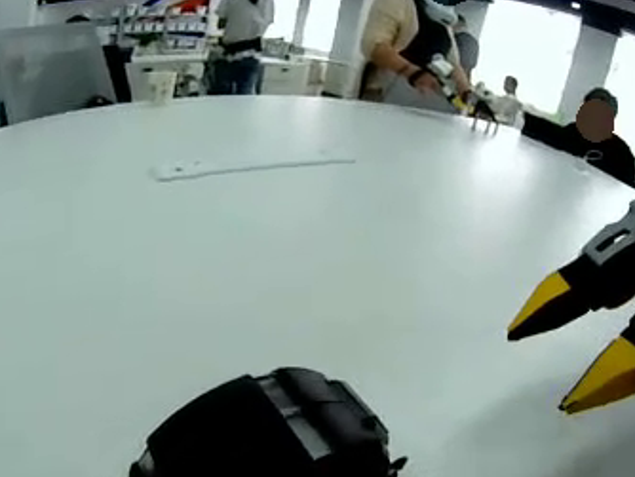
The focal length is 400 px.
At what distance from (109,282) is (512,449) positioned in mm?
302

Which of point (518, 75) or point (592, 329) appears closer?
point (592, 329)

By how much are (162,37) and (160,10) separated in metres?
0.871

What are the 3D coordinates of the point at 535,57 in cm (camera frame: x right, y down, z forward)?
(278.6, -259.6, 447.4)

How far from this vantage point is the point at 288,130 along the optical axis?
767 millimetres

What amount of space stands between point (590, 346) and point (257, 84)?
120.46 inches

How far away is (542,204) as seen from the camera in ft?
2.221

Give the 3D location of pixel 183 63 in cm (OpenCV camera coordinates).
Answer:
(-103.1, -138.1, 278.4)

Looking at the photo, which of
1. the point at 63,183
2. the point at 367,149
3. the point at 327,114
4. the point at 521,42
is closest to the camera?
the point at 63,183

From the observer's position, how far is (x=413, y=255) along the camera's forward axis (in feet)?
1.250

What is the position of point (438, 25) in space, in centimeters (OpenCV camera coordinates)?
(44.7, -87.5, 140.0)

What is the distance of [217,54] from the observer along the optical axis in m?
2.665

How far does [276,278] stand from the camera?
0.311m

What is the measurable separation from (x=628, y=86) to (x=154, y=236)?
5.427 m

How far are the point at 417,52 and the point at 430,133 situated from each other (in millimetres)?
597

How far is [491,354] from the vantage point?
266 mm

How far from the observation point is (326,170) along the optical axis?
574mm

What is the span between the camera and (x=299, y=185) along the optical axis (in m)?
0.506

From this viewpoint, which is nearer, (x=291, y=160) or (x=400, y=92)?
(x=291, y=160)

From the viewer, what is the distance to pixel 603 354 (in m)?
0.157

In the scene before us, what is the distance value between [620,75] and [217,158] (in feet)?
17.400

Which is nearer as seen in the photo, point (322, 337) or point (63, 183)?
point (322, 337)

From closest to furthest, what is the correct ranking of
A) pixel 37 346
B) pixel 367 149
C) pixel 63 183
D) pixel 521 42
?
pixel 37 346 → pixel 63 183 → pixel 367 149 → pixel 521 42
